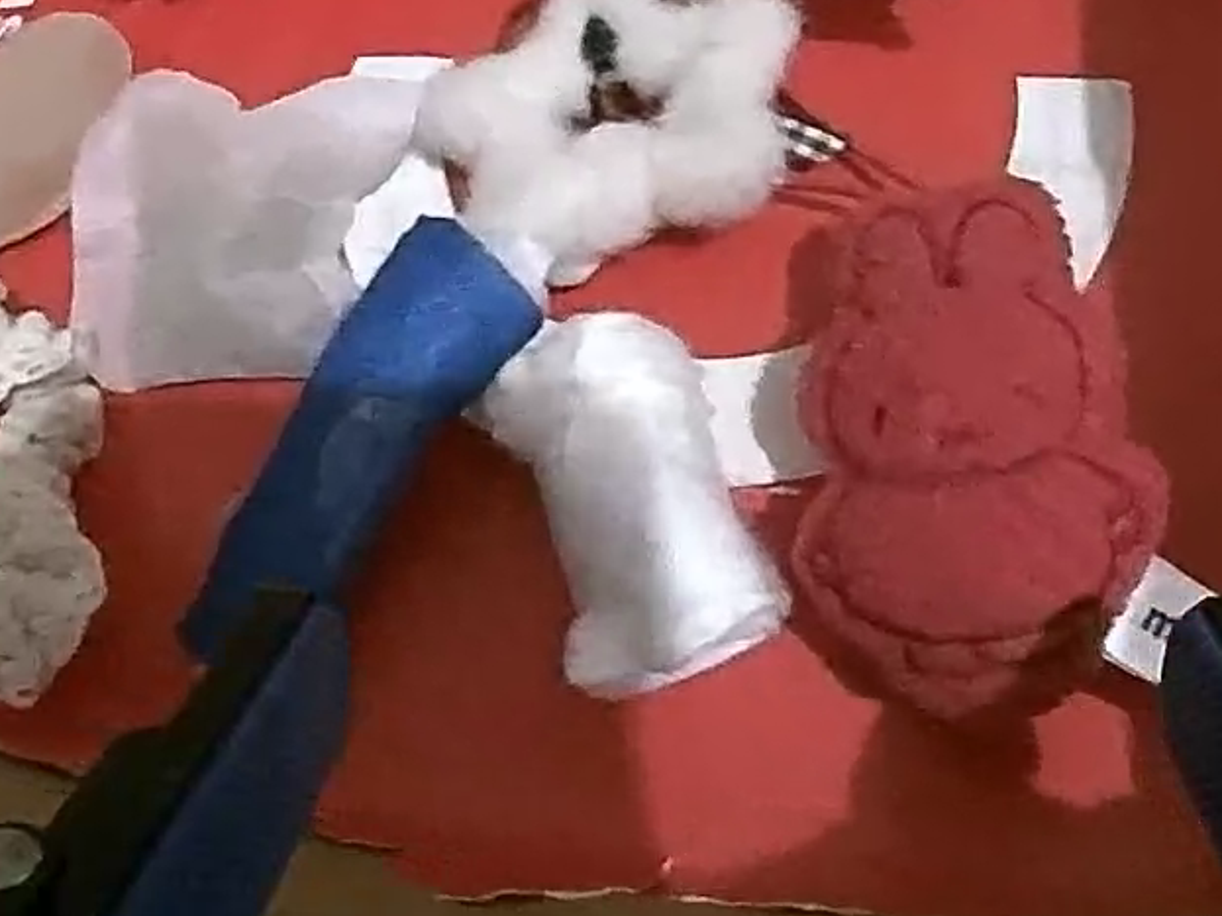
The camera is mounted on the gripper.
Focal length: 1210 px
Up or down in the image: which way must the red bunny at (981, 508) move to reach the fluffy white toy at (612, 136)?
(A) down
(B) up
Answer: B
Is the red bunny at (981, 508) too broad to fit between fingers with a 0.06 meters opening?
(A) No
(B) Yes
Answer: A
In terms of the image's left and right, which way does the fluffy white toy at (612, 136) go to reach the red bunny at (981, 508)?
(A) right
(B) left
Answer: A
